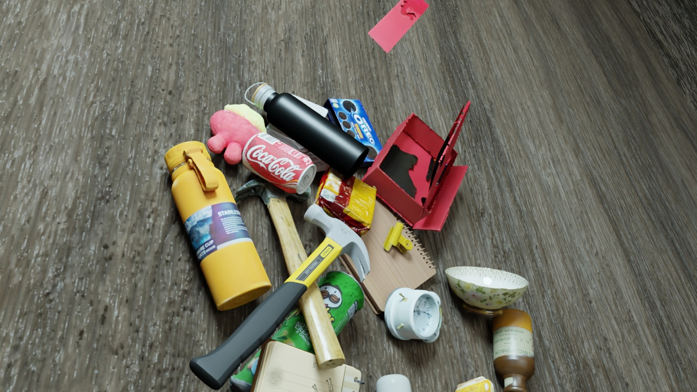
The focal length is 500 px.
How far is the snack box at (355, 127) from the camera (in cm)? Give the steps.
Edge pixels: (327, 99), (371, 164)
True size across the view ≈ 15.4 cm
Size in the image = √((371 − 327)² + (164 − 99)²) = 78 px
Depth = focal length × true size / size in the image = 500 × 15.4 / 78 = 98.7 cm
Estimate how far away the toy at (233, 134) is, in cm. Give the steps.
Edge pixels: (252, 108), (213, 152)
True size across the view ≈ 9.4 cm
Size in the image = √((252 − 213)² + (152 − 108)²) = 59 px
Depth = focal length × true size / size in the image = 500 × 9.4 / 59 = 79.7 cm
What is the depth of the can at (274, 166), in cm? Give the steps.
Edge pixels: (244, 145), (312, 182)
True size across the view ≈ 11.9 cm
Size in the image = √((312 − 244)² + (182 − 145)²) = 77 px
Depth = focal length × true size / size in the image = 500 × 11.9 / 77 = 77.3 cm
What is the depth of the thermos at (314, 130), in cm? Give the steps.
Edge pixels: (250, 86), (360, 166)
True size across the view ≈ 22.8 cm
Size in the image = √((360 − 250)² + (166 − 86)²) = 136 px
Depth = focal length × true size / size in the image = 500 × 22.8 / 136 = 83.8 cm
